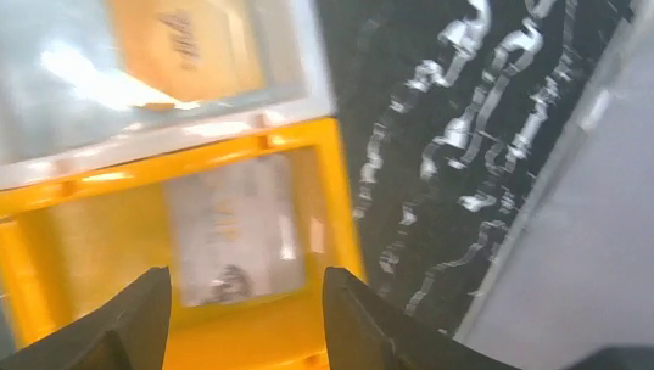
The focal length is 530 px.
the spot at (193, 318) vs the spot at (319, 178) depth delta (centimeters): 5.4
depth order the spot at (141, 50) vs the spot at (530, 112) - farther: spot at (530, 112)
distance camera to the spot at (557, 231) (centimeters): 38.8
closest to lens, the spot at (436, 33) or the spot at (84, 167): spot at (84, 167)
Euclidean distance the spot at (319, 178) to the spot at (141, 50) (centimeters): 12.3
